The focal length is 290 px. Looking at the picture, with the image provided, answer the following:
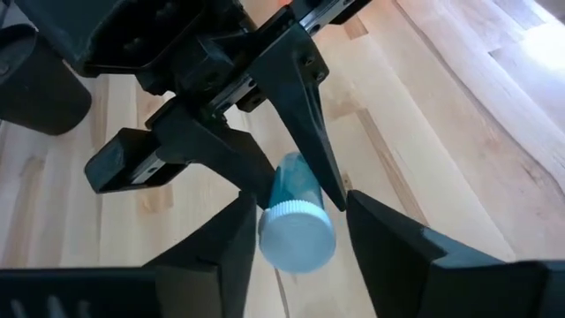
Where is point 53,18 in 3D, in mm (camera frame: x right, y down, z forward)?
(-71, -43, 89)

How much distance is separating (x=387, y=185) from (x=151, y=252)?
229 millimetres

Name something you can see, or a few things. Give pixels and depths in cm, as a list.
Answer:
- white cap [297,238]: 9.6 cm

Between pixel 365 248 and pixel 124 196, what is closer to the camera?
pixel 365 248

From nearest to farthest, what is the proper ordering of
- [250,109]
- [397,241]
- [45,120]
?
1. [397,241]
2. [250,109]
3. [45,120]

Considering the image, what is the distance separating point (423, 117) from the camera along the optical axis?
269 millimetres

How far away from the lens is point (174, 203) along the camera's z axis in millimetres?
295

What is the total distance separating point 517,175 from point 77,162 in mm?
460

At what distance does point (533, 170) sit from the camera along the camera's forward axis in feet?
0.744

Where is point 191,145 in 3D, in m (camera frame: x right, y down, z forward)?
(-0.042, -0.005, 0.136)

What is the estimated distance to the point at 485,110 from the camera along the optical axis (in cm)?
25.7

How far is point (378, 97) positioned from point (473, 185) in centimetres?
11.7

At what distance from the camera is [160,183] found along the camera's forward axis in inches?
7.50

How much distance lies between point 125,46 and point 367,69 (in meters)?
0.258

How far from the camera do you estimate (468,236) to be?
0.715 feet

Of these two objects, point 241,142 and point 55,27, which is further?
point 241,142

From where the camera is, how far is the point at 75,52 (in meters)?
0.091

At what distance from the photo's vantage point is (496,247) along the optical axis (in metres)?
0.210
